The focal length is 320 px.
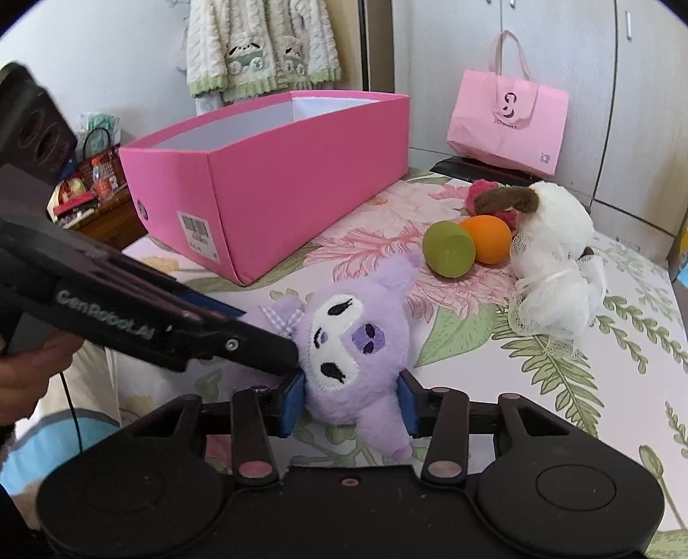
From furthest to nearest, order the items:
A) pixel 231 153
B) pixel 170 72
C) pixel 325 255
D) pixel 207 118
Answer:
1. pixel 170 72
2. pixel 207 118
3. pixel 325 255
4. pixel 231 153

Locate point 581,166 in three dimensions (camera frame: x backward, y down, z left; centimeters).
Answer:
(-68.9, -40.5, -68.0)

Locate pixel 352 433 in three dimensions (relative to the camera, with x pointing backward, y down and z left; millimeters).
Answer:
(-149, 63, -2)

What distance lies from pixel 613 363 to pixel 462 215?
0.687ft

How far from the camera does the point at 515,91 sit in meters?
0.62

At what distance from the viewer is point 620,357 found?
0.548 feet

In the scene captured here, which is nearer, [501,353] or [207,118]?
[501,353]

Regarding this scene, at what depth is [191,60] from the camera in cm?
66.6

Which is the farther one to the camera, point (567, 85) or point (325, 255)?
point (567, 85)

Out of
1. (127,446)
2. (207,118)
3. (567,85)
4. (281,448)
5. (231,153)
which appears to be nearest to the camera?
(127,446)

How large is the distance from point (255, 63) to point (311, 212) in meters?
0.88

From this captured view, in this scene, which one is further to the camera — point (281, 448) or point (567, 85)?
point (567, 85)

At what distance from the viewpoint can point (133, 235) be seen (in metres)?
0.99

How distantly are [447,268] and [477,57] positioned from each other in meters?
0.87

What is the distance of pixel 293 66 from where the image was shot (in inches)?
34.06

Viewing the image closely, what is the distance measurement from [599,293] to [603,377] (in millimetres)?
56

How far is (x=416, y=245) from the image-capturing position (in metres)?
0.27

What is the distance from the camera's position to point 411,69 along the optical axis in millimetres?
797

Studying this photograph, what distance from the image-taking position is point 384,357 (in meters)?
0.13

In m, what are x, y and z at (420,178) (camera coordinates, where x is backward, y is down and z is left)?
(-0.383, -0.163, -0.092)

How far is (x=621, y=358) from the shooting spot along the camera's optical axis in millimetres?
166

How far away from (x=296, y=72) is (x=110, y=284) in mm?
1144

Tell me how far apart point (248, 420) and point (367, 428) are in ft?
0.21
